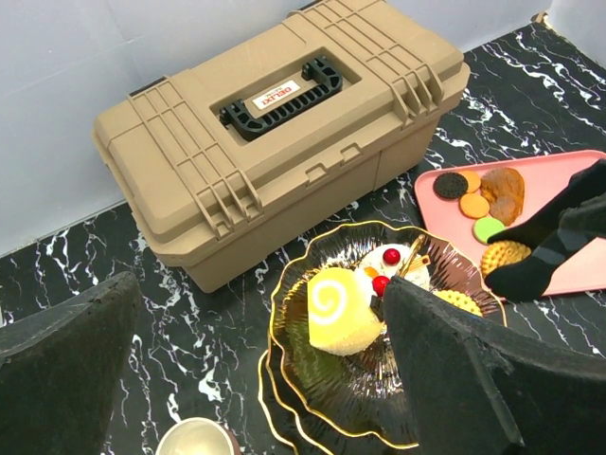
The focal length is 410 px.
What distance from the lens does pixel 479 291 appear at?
0.324 m

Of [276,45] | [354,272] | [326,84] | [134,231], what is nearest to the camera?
[354,272]

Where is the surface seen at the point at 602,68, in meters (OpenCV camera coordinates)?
(0.533, -0.283, 0.778)

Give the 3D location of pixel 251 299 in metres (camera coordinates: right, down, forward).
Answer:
(-0.075, 0.103, 0.587)

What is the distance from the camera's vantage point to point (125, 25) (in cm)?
50.7

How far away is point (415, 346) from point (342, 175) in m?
0.441

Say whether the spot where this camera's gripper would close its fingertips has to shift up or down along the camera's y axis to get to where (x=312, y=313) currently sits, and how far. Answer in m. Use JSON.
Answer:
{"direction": "down", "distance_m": 0.043}

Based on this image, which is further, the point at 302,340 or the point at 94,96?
the point at 94,96

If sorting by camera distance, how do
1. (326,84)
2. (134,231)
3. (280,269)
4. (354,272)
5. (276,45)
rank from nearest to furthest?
1. (354,272)
2. (326,84)
3. (276,45)
4. (280,269)
5. (134,231)

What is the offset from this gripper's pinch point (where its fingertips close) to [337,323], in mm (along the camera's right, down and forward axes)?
(39, 47, 135)

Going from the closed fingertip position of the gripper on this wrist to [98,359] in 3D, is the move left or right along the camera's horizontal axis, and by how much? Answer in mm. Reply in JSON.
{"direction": "left", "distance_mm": 41}

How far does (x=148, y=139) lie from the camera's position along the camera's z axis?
18.16 inches

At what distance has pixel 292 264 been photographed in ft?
1.096

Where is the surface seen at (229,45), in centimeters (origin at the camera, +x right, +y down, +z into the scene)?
(-10.9, -26.8, 59.9)

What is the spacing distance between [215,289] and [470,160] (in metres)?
0.457

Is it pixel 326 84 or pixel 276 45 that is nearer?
pixel 326 84

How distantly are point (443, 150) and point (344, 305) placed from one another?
1.642 feet

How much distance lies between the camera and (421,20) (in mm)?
728

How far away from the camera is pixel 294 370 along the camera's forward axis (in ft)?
0.971

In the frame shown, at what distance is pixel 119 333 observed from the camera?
124mm

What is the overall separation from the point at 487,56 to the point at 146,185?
700 millimetres

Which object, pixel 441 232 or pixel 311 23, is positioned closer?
pixel 311 23

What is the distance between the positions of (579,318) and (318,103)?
17.16 inches

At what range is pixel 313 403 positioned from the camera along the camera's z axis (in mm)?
284

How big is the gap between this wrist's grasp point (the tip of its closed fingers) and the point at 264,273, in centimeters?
46.2

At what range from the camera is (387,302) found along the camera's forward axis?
0.148 m

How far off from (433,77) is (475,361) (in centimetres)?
46.9
